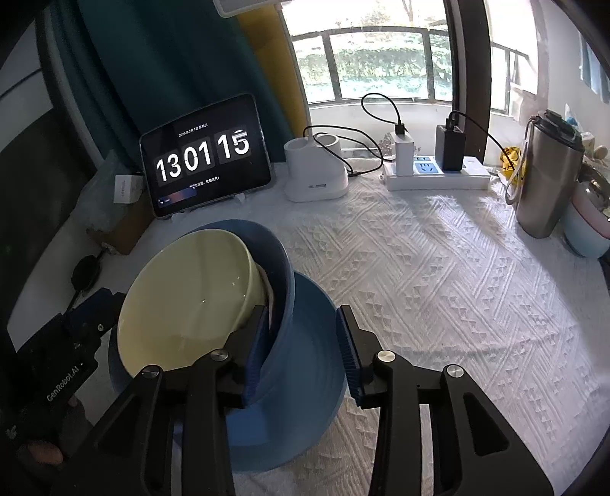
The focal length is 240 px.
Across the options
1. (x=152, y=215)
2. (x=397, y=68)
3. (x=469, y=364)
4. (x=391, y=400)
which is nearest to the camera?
(x=391, y=400)

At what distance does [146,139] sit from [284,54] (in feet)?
0.99

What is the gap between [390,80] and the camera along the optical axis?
137.4 centimetres

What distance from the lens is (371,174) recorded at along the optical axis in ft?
1.24

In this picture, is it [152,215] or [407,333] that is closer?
[407,333]

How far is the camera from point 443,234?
259 millimetres

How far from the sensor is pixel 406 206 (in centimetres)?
30.4

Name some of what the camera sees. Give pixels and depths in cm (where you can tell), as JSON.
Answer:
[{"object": "tablet clock", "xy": [206, 157], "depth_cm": 37.0}, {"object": "steel flask", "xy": [545, 179]}, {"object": "pale yellow bowl", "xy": [191, 301], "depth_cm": 16.3}, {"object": "blue bowl", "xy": [282, 263], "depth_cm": 13.7}, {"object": "power strip", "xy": [439, 176], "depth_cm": 30.3}, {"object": "blue plate", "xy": [305, 385], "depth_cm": 15.8}]

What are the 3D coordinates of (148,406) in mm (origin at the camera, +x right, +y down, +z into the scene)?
(-47, 48, 48)

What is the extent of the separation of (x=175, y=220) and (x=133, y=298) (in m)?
0.28

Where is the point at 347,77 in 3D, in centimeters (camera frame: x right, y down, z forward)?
(35.6, -133.0, 143.8)

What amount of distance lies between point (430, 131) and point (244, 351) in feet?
6.01

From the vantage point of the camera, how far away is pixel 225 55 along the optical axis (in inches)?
10.50

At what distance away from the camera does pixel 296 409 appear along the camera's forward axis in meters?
0.15

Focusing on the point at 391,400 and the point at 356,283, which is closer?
the point at 391,400

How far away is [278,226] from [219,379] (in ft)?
0.90

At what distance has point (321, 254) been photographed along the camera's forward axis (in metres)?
0.28

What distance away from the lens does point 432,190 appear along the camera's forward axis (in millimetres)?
314
